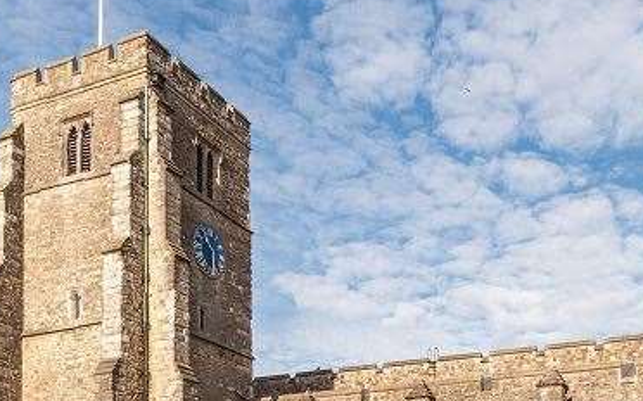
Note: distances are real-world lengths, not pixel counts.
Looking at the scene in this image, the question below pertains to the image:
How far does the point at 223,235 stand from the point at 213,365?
15.4 ft

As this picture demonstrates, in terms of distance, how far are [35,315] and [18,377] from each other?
6.40 feet

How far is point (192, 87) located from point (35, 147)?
5406 mm

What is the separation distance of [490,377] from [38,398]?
13.6 metres

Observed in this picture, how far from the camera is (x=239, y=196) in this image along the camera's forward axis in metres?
37.4

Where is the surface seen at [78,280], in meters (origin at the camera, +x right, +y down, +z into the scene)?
(-7.35, 2.45, 32.24)

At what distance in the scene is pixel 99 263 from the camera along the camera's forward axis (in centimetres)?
3202

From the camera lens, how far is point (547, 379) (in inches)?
1117

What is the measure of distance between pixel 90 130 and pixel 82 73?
199cm

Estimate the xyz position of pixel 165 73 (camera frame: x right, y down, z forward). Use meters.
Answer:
(-4.88, -3.96, 33.45)

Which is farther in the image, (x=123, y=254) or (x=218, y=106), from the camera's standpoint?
(x=218, y=106)

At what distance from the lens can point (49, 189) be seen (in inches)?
1325

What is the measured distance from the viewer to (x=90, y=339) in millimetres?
31445

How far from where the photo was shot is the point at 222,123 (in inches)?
1458

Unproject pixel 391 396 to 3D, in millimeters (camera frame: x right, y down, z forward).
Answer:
(2156, 6059, 32038)

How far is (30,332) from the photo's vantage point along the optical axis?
107ft

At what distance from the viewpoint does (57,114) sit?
1350 inches

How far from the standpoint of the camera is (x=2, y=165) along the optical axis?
112 feet

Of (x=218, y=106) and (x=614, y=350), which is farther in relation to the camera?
(x=218, y=106)

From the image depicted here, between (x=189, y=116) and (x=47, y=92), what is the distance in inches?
180
